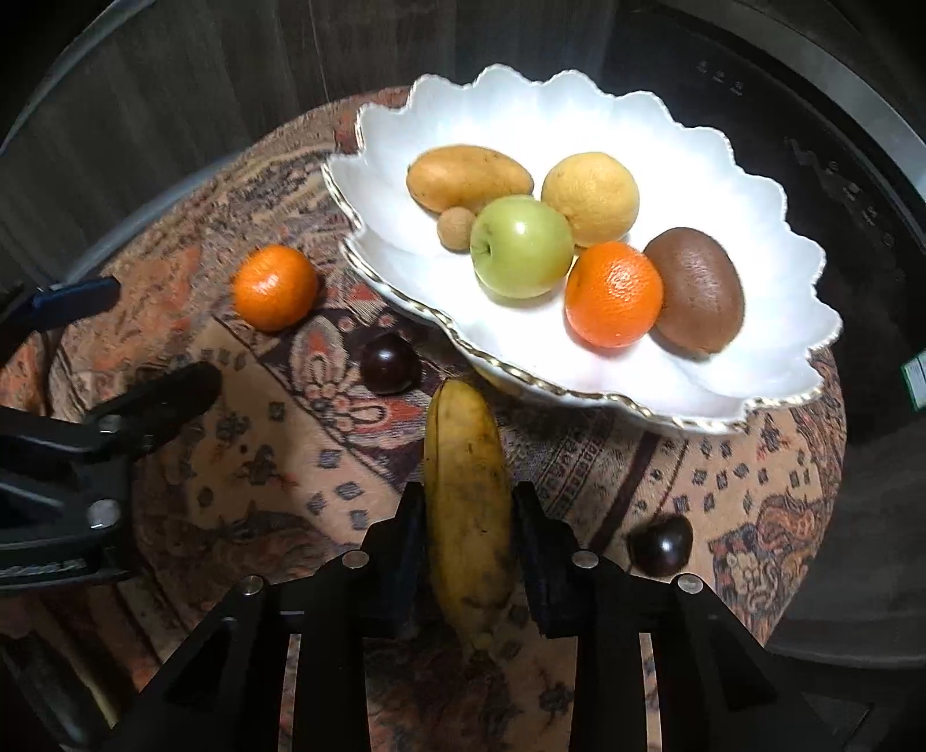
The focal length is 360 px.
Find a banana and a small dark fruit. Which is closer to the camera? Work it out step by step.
Banana: at (467, 486), depth ≈ 10.7 cm
Small dark fruit: at (390, 367), depth ≈ 14.4 cm
Depths: 10.7 < 14.4
Answer: banana
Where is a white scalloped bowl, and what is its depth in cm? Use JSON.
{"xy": [689, 179], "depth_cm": 18.7}
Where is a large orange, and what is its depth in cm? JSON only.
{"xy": [612, 286], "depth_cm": 12.9}
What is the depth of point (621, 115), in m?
0.192
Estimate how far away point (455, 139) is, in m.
0.191
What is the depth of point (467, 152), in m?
0.165
